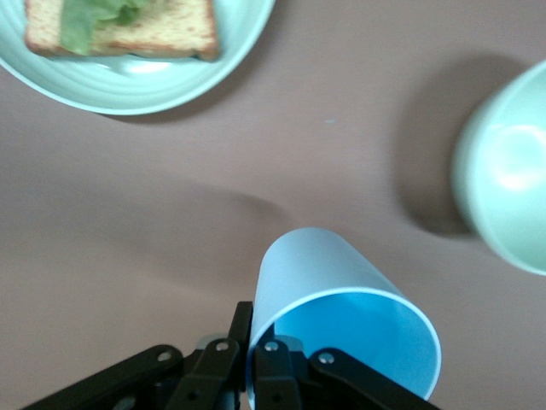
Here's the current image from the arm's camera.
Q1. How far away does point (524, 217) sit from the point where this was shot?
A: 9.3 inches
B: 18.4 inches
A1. A: 9.3 inches

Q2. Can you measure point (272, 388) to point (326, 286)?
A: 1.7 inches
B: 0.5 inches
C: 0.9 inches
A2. A: 1.7 inches

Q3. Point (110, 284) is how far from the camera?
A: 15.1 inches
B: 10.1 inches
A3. B: 10.1 inches

